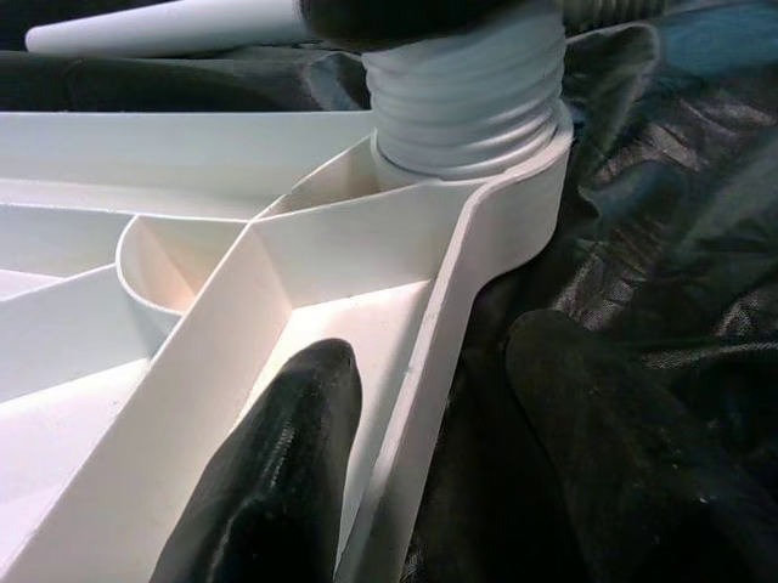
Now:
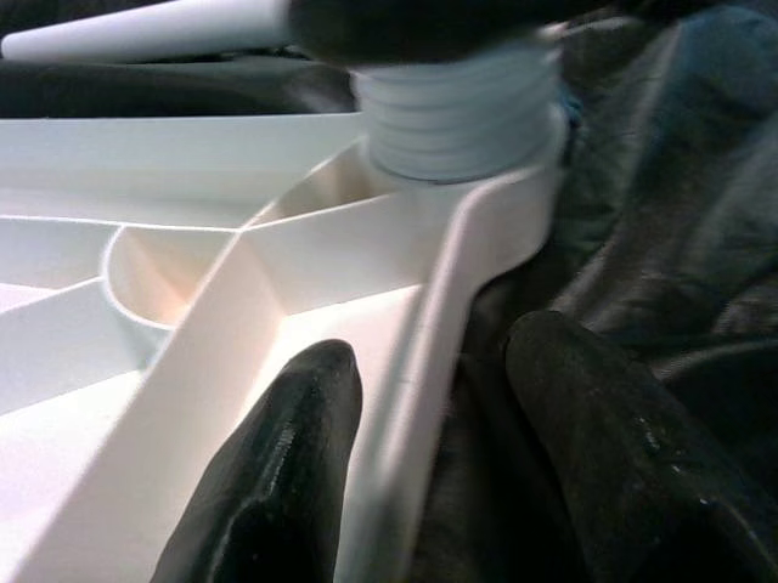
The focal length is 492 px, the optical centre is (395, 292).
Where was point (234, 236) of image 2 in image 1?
[243, 227]
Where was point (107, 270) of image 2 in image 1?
[119, 258]
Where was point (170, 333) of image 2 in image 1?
[181, 320]
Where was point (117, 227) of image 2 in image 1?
[130, 217]
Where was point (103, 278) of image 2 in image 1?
[115, 266]
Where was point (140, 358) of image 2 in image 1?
[150, 345]
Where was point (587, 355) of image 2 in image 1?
on the gripper
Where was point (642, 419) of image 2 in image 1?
on the gripper
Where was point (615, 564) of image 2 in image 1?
on the gripper
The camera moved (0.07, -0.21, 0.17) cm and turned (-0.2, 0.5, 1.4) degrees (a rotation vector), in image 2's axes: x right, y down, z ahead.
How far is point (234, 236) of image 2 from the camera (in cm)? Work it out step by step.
Match in image 1: (243, 227)
Lens distortion: small
With the camera's turn undone = (243, 227) rotated by (0.2, -0.5, -1.4) degrees = (237, 229)
Parallax in y = 229 − 236 = -7 px, too small to triangulate
Estimated depth ≈ 13.4 cm
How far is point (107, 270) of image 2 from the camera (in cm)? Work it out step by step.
Match in image 1: (119, 258)
Lens distortion: small
With the camera's turn undone = (119, 258) rotated by (0.2, -0.5, -1.4) degrees = (112, 263)
Parallax in y = 263 − 270 = -7 px, too small to triangulate
Estimated depth ≈ 13.0 cm
